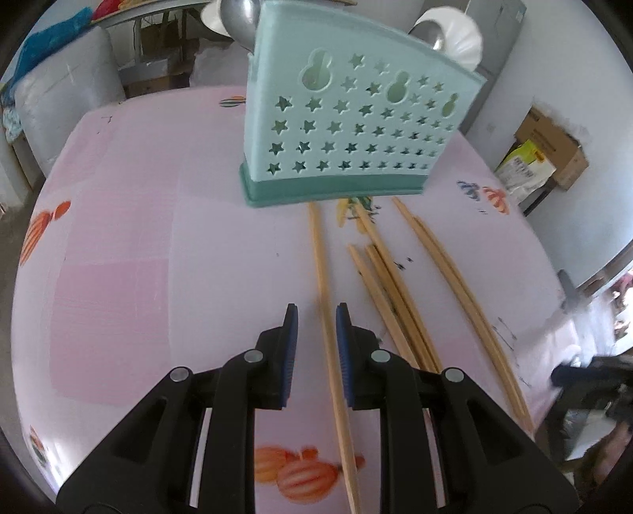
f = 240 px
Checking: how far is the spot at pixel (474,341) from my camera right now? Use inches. Approximately 6.0 inches.
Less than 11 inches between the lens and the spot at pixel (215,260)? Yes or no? Yes.
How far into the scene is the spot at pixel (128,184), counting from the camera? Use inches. Approximately 6.3 inches.
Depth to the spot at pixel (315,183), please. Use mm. Approximately 183 millimetres.
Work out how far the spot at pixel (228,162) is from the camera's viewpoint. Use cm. Approximately 20.1 centimetres.
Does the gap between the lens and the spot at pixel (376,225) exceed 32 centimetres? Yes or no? No.
